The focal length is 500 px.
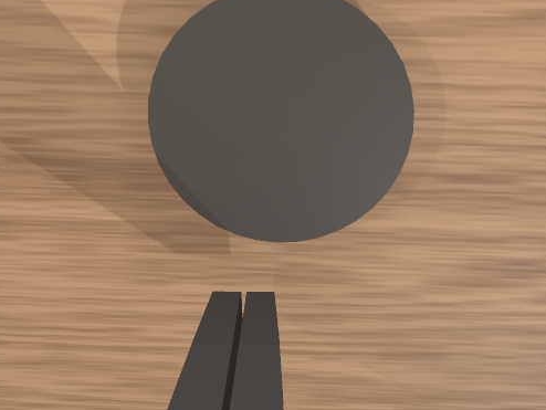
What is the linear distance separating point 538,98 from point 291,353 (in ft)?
0.31

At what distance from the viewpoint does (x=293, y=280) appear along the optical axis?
136 millimetres

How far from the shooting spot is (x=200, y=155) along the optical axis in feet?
0.35

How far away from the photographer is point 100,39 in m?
0.11

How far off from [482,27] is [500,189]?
40mm

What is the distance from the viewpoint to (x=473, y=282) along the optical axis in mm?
134

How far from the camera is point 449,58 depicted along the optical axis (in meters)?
0.11

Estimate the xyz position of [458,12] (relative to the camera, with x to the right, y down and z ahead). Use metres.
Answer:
(0.040, -0.041, 0.104)

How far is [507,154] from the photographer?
11.8cm

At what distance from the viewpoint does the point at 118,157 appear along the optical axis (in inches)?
4.82

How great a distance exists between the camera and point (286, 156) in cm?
10.7

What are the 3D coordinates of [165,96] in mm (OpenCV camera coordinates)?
(-22, -22, 103)

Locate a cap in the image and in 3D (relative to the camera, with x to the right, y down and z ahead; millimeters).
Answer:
[281,113], at (2, -19, 103)

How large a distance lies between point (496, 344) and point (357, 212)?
0.216 ft
